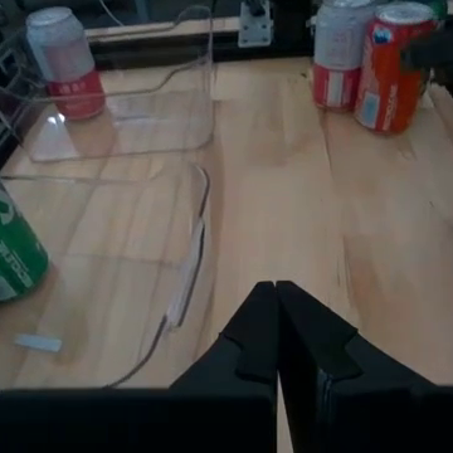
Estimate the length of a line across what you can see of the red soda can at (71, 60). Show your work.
Real size ~ 6.3 cm
Edges: (40, 71), (90, 55)
Apparent size = sqrt((90 - 40)**2 + (71 - 55)**2) = 52 px
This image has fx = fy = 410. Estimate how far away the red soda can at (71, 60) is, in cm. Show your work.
Depth = focal length * real size / apparent size = 410 * 6.3 / 52 = 49.7 cm
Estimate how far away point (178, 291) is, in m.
0.344
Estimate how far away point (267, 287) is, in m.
0.102
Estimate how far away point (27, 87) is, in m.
0.490
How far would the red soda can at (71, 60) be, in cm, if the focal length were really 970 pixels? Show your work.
Depth = focal length * real size / apparent size = 970 * 6.3 / 52 = 117.5 cm
